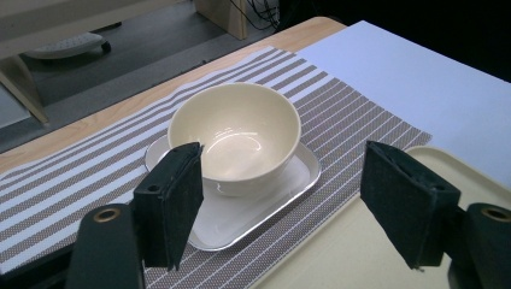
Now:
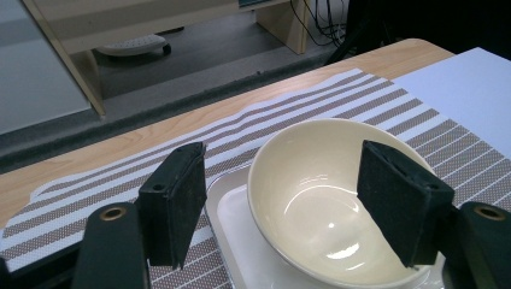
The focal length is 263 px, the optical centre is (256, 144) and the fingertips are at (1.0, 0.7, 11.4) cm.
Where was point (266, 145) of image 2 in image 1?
[182, 108]
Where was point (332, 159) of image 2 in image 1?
[237, 114]
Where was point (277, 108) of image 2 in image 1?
[204, 85]
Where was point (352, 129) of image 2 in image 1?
[249, 89]
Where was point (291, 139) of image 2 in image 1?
[201, 102]
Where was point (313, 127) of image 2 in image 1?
[218, 91]
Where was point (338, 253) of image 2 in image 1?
[245, 177]
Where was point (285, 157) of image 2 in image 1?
[199, 117]
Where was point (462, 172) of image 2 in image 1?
[335, 117]
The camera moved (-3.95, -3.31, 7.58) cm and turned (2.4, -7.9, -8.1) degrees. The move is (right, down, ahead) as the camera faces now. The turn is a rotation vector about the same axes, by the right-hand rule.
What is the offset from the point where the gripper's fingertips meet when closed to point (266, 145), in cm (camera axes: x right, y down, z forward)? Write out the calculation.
In image 1: (182, 108)
Lens distortion: small
With the camera's turn undone = (182, 108) rotated by (-2.4, 7.9, 8.1) degrees = (225, 113)
Parallax in x = 225 - 266 = -41 px
Pixels from centre = 225 - 256 = -31 px
Depth = (focal length × move right - pixels from centre × move ahead) / parallax = (263 × (-3.95) - (-31) × 7.58) / (-41) = (-1038.85 - (-234.98)) / (-41) = -803.87 / (-41) = 19.6 cm
Right of the camera = (x - centre x) × depth / focal length = (266 - 256) × 19.6 / 263 = 0.7 cm
Down from the camera = (y - centre y) × depth / focal length = (145 - 144) × 19.6 / 263 = 0.1 cm
Offset = (right, down, depth) - fingertips = (0.7, 0.1, 19.6) - (1.0, 0.7, 11.4) = (-0.3, -0.6, 8.2) cm
Is that point where the fingertips would close? no
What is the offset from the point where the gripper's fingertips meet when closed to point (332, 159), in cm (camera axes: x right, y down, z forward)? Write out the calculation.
In image 1: (237, 114)
Lens distortion: small
With the camera's turn undone = (237, 114) rotated by (-2.4, 7.9, 8.1) degrees = (277, 125)
Parallax in x = 277 - 332 = -55 px
Pixels from centre = 277 - 256 = 21 px
Depth = (focal length × move right - pixels from centre × move ahead) / parallax = (263 × (-3.95) - 21 × 7.58) / (-55) = (-1038.85 - 159.18) / (-55) = -1198.03 / (-55) = 21.8 cm
Right of the camera = (x - centre x) × depth / focal length = (332 - 256) × 21.8 / 263 = 6.3 cm
Down from the camera = (y - centre y) × depth / focal length = (159 - 144) × 21.8 / 263 = 1.2 cm
Offset = (right, down, depth) - fingertips = (6.3, 1.2, 21.8) - (1.0, 0.7, 11.4) = (5.3, 0.5, 10.4) cm
Is that point where the fingertips would close? no
